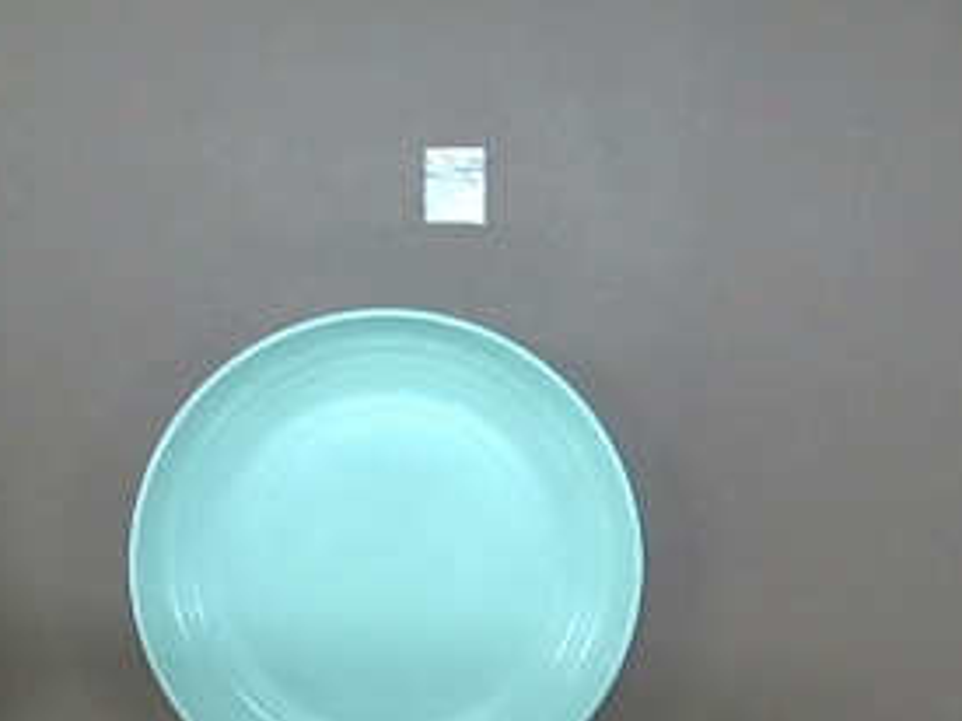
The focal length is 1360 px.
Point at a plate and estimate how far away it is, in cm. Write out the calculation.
Location: (383, 523)
Edge pixels: (131, 563), (641, 563)
Size in the image = 641 − 131 = 510 px
Actual size ≈ 19.8 cm
Distance = focal length × actual size / size in the image = 1360 × 19.8 / 510 = 52.8 cm
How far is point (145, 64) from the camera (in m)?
0.535
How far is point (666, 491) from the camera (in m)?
0.547
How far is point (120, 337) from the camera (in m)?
0.543
